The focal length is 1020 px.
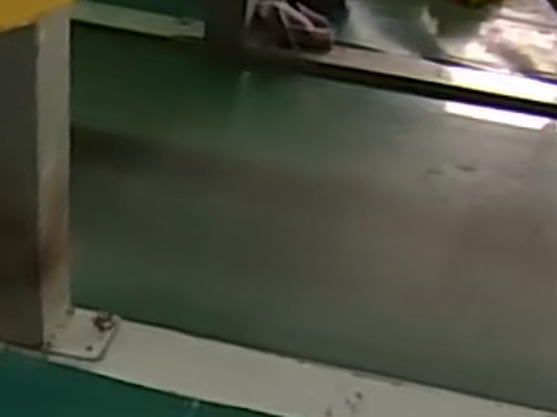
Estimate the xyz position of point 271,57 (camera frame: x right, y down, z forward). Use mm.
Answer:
(-7, -141, 944)

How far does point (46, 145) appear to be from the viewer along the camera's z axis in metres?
0.523

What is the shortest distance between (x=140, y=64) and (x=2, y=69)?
1.447 feet

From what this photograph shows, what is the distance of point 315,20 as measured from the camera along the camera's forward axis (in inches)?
37.63

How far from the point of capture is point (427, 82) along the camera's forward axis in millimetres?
943

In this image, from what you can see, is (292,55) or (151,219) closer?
(151,219)

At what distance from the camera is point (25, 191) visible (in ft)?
1.733

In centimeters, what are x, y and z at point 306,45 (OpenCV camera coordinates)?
(2.7, -15.3, 95.1)

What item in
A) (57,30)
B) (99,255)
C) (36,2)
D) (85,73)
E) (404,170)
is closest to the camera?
(36,2)

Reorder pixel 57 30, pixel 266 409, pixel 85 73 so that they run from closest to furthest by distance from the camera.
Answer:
pixel 57 30, pixel 266 409, pixel 85 73

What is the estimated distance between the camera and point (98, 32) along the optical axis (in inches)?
36.43

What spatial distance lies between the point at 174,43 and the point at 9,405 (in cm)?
45.7

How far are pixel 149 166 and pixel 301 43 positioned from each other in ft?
0.816

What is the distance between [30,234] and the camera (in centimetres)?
53.9

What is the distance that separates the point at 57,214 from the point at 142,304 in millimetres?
137

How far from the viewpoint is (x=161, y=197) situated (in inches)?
29.39

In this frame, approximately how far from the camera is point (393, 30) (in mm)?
1034

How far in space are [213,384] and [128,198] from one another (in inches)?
8.02

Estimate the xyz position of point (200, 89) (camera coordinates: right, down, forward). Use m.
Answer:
(-0.072, -0.110, 0.936)

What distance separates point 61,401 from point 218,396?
8.5cm

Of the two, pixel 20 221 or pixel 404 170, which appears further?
pixel 404 170

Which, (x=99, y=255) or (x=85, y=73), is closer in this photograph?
(x=99, y=255)

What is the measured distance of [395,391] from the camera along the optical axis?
58.3 cm
